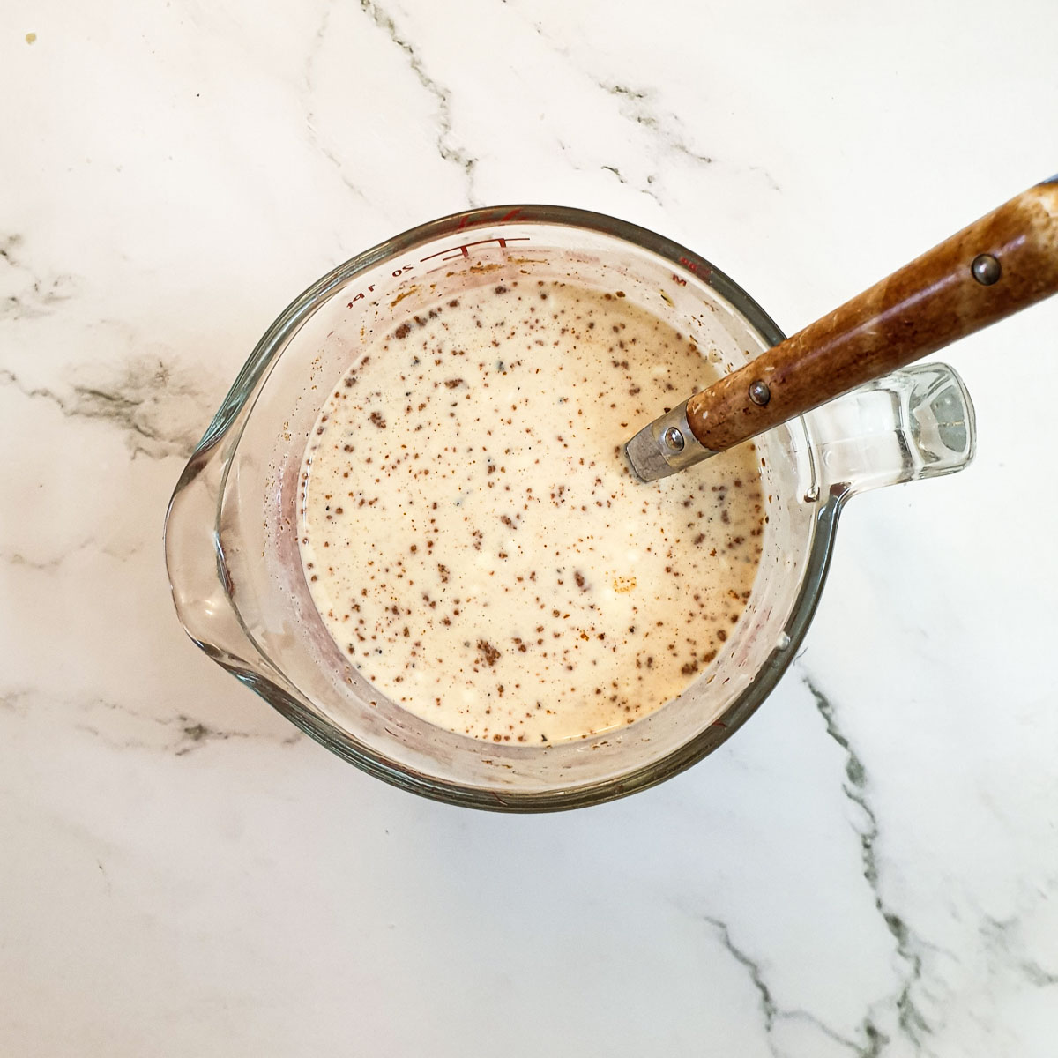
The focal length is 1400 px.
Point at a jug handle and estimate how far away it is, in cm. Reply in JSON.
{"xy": [893, 430], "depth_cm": 29.8}
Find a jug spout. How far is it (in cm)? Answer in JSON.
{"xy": [203, 564], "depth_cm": 31.6}
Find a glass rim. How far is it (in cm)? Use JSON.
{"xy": [615, 781], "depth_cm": 31.6}
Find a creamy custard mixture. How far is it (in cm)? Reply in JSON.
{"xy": [524, 517], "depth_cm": 33.2}
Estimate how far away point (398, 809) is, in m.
0.358
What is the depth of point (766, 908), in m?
0.358
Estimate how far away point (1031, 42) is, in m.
0.361
